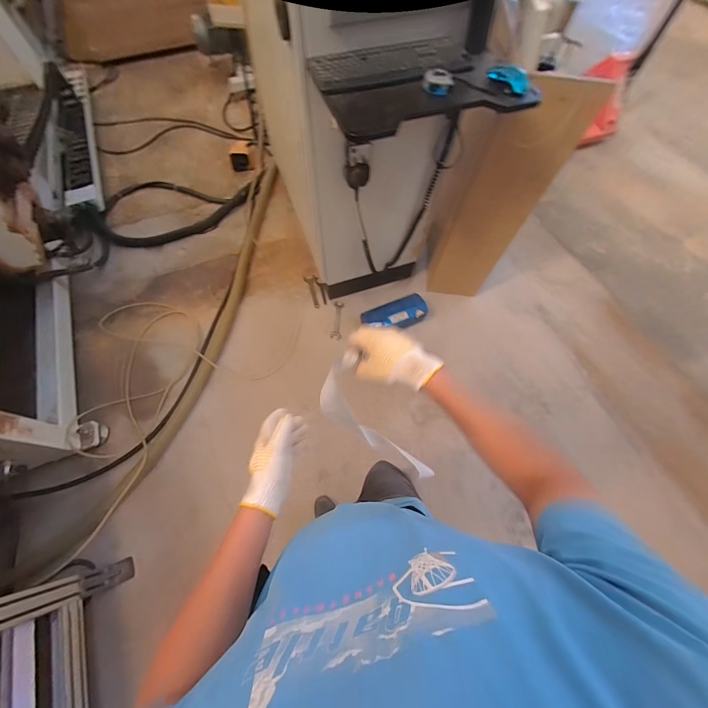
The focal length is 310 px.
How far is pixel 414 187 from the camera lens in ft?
4.192

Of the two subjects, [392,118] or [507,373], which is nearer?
[392,118]

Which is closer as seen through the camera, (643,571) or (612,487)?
(643,571)

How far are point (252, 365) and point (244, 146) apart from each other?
5.088 feet

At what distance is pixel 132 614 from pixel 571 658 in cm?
162.8

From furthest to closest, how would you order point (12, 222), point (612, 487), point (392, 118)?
point (612, 487) > point (12, 222) > point (392, 118)

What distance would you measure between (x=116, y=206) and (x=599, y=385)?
3.142 meters

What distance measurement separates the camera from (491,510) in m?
1.404

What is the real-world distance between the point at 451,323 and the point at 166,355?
155.0 centimetres

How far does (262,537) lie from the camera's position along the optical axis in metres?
0.456

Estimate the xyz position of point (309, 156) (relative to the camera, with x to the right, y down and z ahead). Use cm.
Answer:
(-15.5, -69.3, 108.2)

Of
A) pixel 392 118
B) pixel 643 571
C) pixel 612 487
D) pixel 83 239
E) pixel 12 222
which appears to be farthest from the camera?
pixel 83 239

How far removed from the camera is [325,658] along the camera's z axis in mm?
223

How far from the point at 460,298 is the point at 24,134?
2272 mm

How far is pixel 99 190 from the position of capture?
2009 millimetres

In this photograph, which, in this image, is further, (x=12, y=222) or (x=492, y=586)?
(x=12, y=222)

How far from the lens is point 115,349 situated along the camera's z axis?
162.3 cm

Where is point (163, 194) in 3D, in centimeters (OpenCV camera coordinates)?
(-130.5, -109.2, 211.5)

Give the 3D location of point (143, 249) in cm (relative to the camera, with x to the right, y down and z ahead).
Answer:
(-135.9, -67.2, 199.2)

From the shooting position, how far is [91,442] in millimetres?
1418

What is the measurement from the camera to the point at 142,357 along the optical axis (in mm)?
1637

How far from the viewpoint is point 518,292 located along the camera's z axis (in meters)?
1.812

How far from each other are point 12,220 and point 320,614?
1746mm
